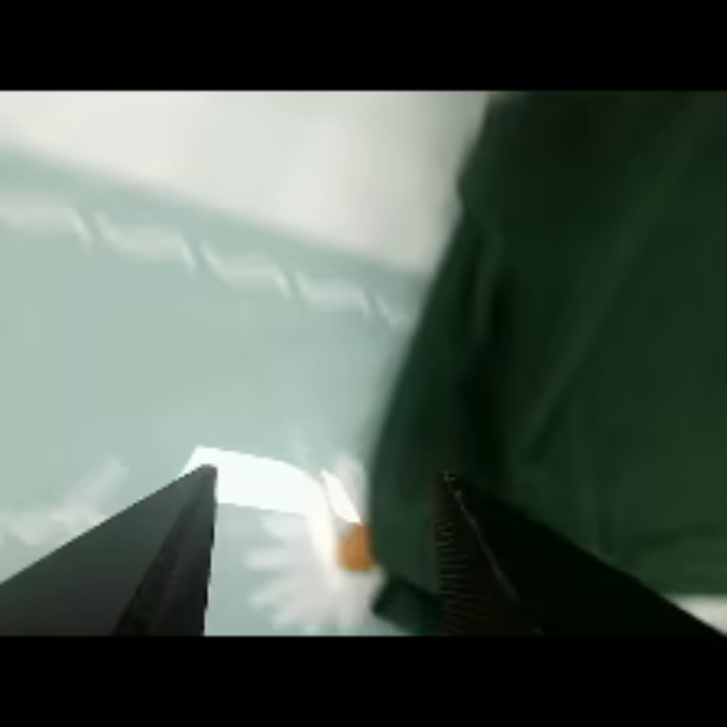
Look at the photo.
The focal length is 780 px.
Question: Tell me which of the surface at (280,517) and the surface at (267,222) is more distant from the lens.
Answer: The surface at (280,517).

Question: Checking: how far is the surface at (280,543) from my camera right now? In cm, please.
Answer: 34.2cm.

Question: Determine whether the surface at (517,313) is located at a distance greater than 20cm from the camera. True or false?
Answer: True.

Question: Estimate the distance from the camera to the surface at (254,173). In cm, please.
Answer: 25.9cm.

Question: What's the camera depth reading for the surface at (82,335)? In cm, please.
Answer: 26.5cm.

